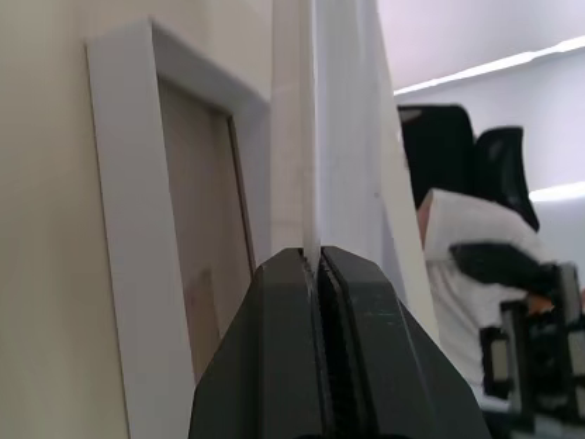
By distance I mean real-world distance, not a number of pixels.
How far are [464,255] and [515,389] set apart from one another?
0.071m

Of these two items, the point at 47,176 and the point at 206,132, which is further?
the point at 206,132

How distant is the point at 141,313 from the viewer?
5.92 inches

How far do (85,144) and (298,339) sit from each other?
0.110 metres

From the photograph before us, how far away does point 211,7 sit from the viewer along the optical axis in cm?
26.4

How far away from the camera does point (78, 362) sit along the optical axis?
136 mm

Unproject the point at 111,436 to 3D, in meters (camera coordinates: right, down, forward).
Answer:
(-0.047, 0.057, 0.142)

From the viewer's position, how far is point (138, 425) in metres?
0.147

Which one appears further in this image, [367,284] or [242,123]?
[242,123]

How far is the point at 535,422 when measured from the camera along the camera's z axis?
0.267 meters

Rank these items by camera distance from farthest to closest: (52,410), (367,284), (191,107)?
1. (191,107)
2. (52,410)
3. (367,284)

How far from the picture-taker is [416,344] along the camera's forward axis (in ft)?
0.234

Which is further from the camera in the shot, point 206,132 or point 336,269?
point 206,132

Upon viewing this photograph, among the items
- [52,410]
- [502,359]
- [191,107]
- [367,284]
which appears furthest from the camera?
[502,359]

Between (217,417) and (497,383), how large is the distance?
0.255 metres

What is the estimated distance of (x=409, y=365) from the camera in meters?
0.065

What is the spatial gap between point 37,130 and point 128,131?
2.6 centimetres

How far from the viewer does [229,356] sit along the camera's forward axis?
69 millimetres

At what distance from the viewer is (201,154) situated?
0.214 m

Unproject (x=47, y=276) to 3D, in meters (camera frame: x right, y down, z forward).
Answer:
(-0.060, 0.014, 0.132)

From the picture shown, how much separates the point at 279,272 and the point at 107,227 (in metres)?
0.087

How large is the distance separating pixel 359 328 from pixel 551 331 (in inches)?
9.43

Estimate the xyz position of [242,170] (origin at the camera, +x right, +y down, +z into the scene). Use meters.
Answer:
(-0.021, -0.020, 0.234)
